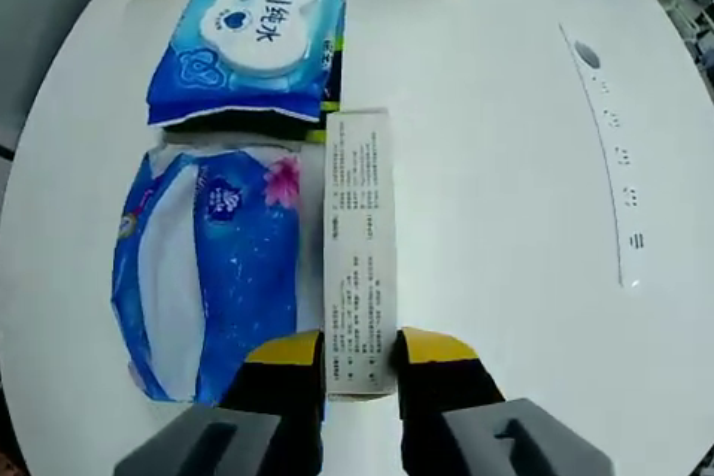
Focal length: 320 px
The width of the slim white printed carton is 2.6 cm.
